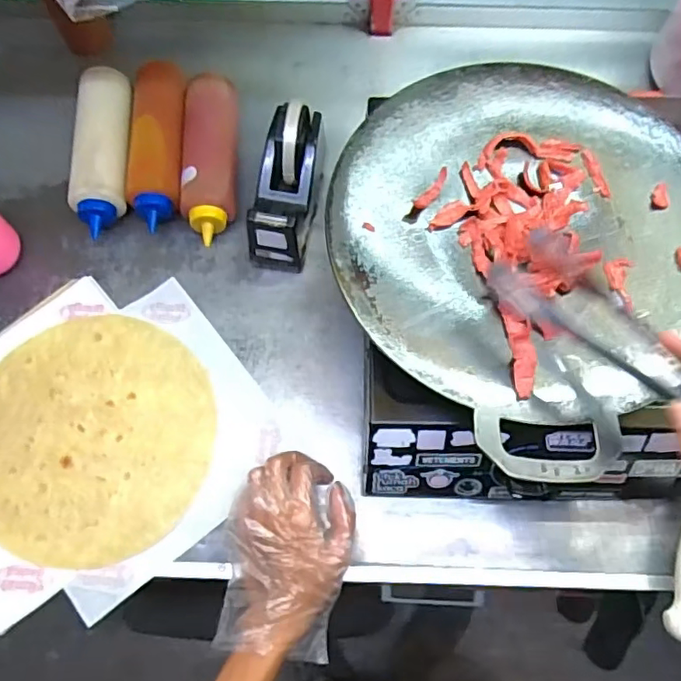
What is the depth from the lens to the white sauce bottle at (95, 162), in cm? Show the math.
Edge pixels: (102, 66), (96, 238)
Physical size parallel to the image plane ≈ 19.9 cm
Size in the image = √((102 − 96)² + (238 − 66)²) = 172 px
Focal length ≈ 570 px
Depth = focal length × physical size / size in the image = 570 × 19.9 / 172 = 65.9 cm
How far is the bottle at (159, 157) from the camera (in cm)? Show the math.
Edge pixels: (162, 61), (152, 233)
Physical size parallel to the image plane ≈ 20.2 cm
Size in the image = √((162 − 152)² + (233 − 61)²) = 172 px
Depth = focal length × physical size / size in the image = 570 × 20.2 / 172 = 66.9 cm
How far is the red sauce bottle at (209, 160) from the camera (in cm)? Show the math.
Edge pixels: (210, 73), (206, 246)
Physical size parallel to the image plane ≈ 20.1 cm
Size in the image = √((210 − 206)² + (246 − 73)²) = 173 px
Depth = focal length × physical size / size in the image = 570 × 20.1 / 173 = 66.2 cm
